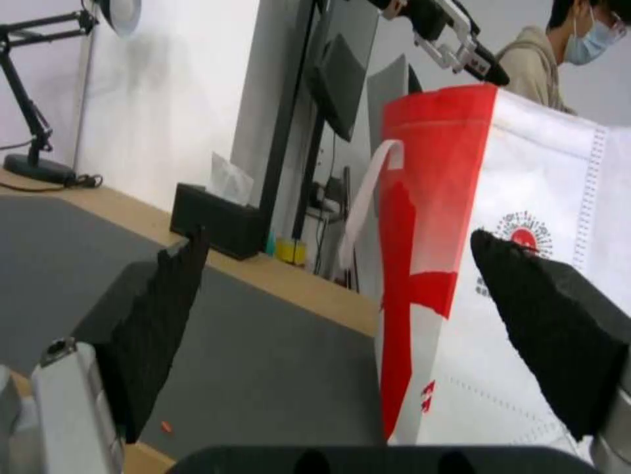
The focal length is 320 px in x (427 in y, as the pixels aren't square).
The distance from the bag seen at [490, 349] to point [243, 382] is 10 inches.
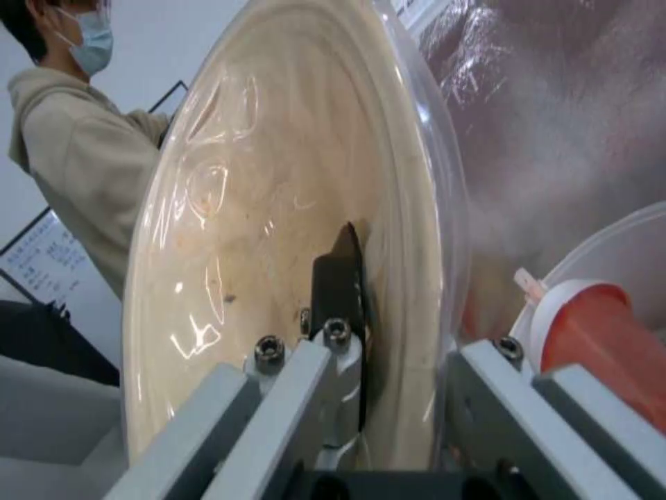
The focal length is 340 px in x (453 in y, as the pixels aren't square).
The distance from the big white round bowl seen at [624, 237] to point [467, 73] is 7 inches.
